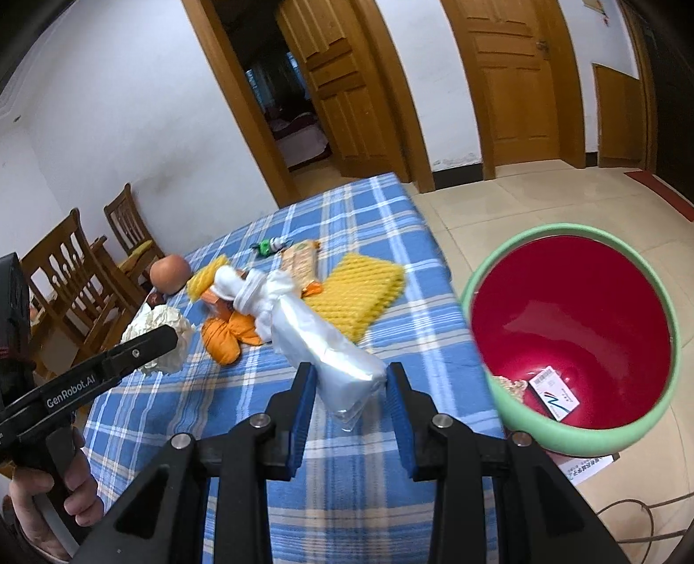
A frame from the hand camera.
What's the depth to the surface at (121, 311)? [metres] Answer in JSON.

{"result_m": 0.931}

Tell me how far into the scene the surface at (320, 438) sits, measured from the camera. [metres] Answer in JSON.

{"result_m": 0.156}

Depth to the surface at (531, 259), please. [metres] Answer in JSON.

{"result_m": 0.264}

Which lies at the greater depth: the surface at (299, 495) or the surface at (484, 117)? Answer in JSON.

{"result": "surface at (484, 117)"}

